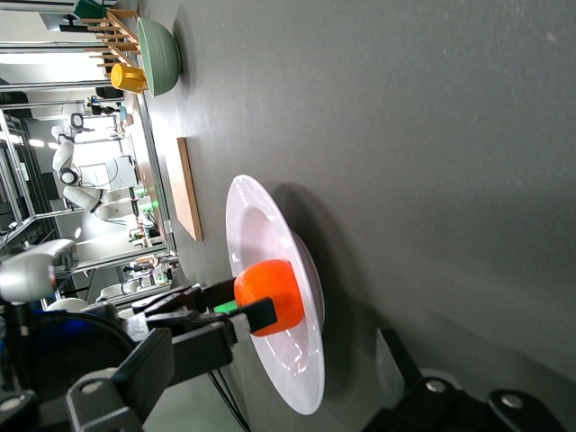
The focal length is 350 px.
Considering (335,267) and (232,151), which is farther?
(232,151)

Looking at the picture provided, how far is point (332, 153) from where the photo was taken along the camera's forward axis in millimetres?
237

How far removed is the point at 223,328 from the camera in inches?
10.26

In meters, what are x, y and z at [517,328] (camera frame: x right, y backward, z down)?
(0.092, -0.140, 0.045)

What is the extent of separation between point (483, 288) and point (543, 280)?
2.6cm

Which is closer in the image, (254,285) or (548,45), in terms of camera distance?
(548,45)

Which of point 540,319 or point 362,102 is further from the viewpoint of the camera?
point 362,102

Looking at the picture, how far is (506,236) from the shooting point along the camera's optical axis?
0.136 metres

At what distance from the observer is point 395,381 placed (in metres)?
0.118

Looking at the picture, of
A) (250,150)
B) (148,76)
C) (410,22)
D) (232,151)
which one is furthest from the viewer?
(148,76)

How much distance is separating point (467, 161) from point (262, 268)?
20.3 cm

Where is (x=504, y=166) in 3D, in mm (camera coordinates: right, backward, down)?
(81, -131, -19)

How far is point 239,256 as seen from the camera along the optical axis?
404mm

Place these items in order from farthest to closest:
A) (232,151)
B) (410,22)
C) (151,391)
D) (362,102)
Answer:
(232,151) > (362,102) > (410,22) > (151,391)

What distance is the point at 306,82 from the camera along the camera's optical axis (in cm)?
24.9

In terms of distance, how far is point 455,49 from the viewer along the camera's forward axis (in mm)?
139

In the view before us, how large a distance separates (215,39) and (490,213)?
393 mm

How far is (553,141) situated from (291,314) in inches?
8.95

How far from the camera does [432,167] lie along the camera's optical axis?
0.162 meters

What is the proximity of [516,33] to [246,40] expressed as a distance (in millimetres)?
269

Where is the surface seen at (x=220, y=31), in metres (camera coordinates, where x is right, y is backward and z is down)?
(-0.080, -0.394, -0.211)

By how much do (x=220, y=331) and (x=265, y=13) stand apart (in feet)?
0.842

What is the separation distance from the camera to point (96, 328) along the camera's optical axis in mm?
265
